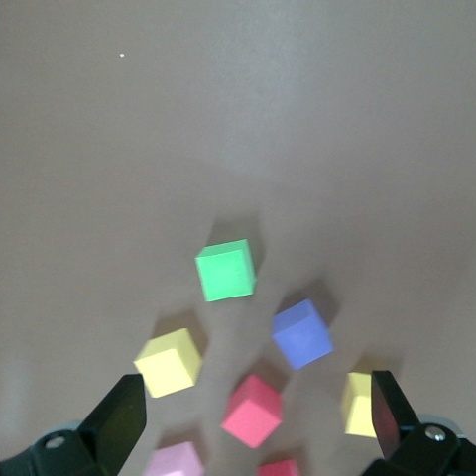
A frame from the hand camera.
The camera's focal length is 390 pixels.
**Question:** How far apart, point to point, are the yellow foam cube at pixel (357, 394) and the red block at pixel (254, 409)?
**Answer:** approximately 14.5 centimetres

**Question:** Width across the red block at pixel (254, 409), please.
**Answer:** approximately 8.1 centimetres

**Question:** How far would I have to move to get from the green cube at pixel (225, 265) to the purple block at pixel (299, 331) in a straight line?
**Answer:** approximately 13.2 centimetres

